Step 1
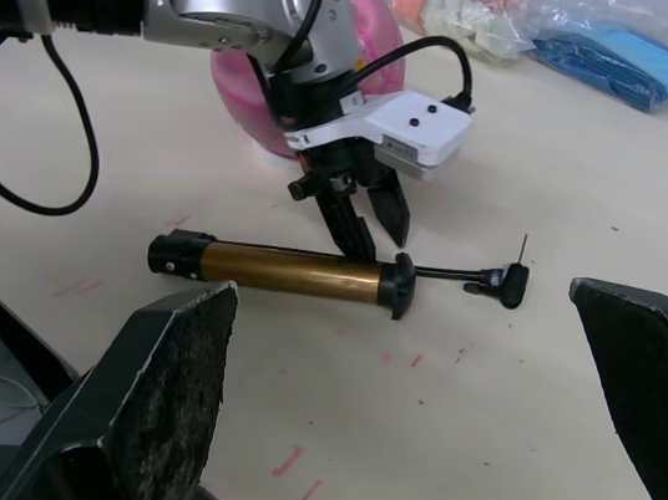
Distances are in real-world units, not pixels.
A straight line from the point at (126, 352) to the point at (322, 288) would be 10.5 in long.
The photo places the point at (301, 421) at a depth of 10.9 in.
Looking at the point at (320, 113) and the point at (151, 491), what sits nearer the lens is the point at (151, 491).
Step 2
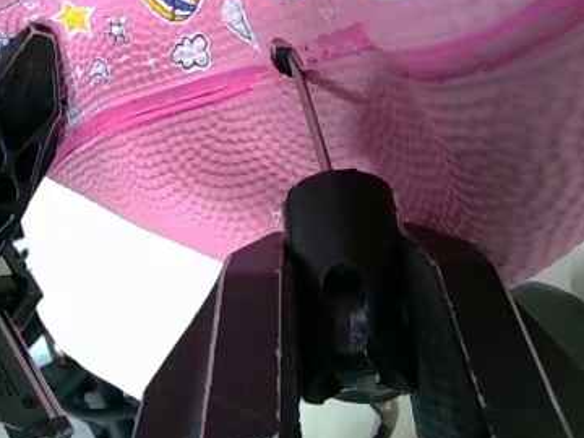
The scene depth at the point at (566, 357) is 2.6 in.
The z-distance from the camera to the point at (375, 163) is 4.8 in.
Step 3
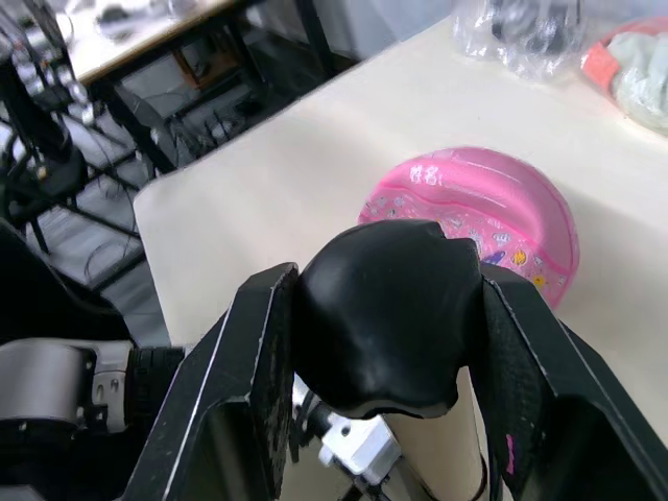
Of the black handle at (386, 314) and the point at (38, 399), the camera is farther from the point at (38, 399).
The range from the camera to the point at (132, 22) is 48.0 in.
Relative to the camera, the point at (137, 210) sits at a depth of 27.7 in.
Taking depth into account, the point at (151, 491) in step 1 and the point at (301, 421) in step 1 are 8.8 in apart.
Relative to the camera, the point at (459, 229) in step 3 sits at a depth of 12.4 in.
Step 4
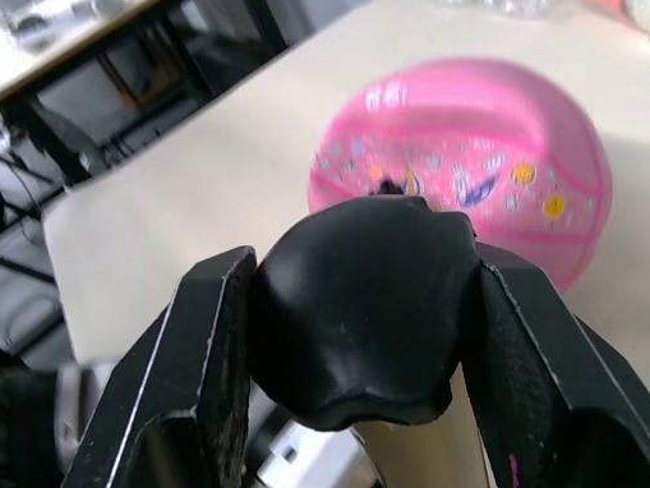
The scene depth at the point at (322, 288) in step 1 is 13.1 in.
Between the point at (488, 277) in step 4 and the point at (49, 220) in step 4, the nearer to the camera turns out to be the point at (488, 277) in step 4.
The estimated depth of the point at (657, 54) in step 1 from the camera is 22.8 in.
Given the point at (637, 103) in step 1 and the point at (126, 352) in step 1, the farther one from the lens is the point at (637, 103) in step 1.
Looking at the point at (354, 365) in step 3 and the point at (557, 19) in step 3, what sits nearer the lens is the point at (354, 365) in step 3.
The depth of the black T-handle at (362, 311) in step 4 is 3.0 in.
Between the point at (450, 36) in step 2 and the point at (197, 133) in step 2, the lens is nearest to the point at (450, 36) in step 2.
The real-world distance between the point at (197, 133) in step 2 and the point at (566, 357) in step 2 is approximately 3.7 in.
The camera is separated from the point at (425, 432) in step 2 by 3.2 in.
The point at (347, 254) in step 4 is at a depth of 3.3 in.
